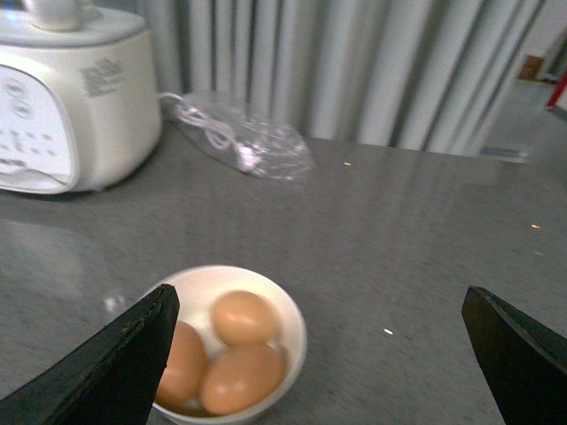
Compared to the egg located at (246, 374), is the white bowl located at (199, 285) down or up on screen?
up

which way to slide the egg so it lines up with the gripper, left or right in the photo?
right

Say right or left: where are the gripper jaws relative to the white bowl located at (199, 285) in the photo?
right

